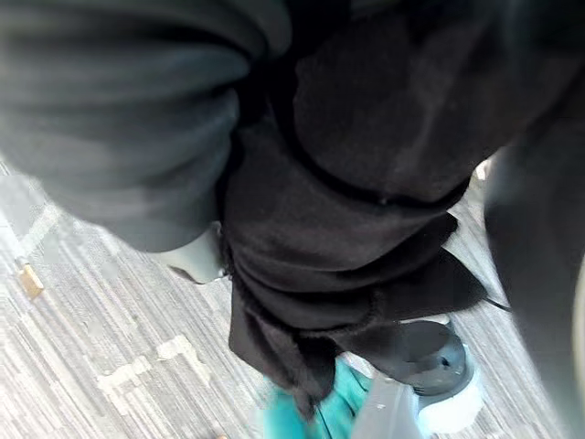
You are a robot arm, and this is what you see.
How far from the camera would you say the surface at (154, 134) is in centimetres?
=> Around 6.0 cm.
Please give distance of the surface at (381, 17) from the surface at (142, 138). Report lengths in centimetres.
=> Around 6.1 cm.
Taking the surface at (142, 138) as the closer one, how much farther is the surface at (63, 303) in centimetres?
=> Around 102.9 cm.
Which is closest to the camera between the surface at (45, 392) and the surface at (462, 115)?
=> The surface at (462, 115).
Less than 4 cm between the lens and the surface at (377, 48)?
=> No.
